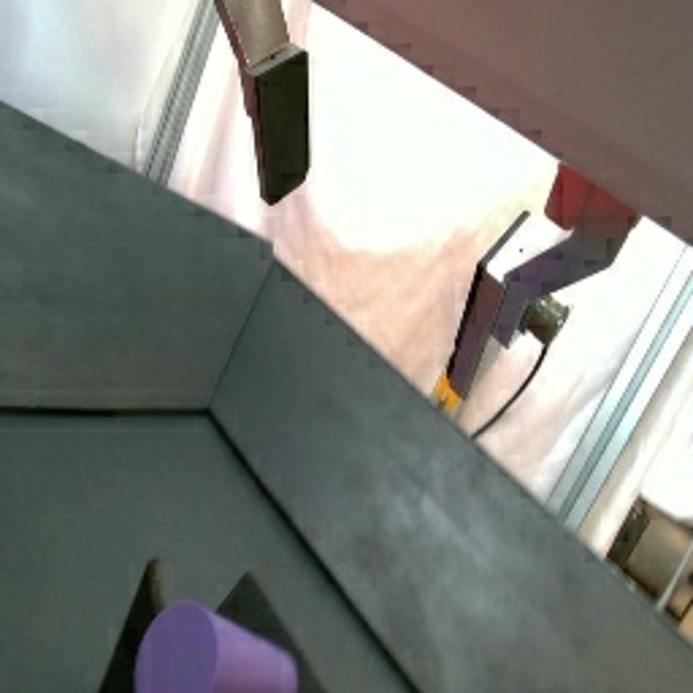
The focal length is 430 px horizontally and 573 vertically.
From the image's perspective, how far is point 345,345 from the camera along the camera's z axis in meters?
0.570

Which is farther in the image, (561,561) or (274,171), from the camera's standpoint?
(561,561)

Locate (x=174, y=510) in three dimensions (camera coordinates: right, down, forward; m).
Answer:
(-0.147, 0.109, 0.380)

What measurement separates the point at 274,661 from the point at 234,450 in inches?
11.33

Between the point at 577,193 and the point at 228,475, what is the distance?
0.436m

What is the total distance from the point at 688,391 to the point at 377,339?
380 mm

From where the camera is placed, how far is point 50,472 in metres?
0.333

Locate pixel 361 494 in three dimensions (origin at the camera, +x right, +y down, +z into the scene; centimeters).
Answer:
(2.5, 11.9, 46.5)

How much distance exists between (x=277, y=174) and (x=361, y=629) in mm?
355

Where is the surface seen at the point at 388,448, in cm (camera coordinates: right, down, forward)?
(5.8, 8.6, 49.4)

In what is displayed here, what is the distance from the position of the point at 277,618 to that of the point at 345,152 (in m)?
0.571

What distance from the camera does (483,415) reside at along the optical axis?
0.592 m

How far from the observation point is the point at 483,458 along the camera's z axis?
1.588 ft

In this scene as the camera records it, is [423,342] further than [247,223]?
No

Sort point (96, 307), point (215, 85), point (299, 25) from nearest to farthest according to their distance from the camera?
point (96, 307) < point (299, 25) < point (215, 85)

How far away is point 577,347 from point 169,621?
0.529 m

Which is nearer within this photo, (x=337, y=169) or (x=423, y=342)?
(x=423, y=342)

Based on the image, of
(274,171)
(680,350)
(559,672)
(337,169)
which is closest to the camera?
(274,171)

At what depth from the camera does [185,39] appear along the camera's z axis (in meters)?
0.904

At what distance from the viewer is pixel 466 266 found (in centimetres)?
60.7

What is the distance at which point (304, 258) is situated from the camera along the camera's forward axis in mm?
736

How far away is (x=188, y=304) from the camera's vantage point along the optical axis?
514 mm

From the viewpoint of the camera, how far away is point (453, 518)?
44.9 cm
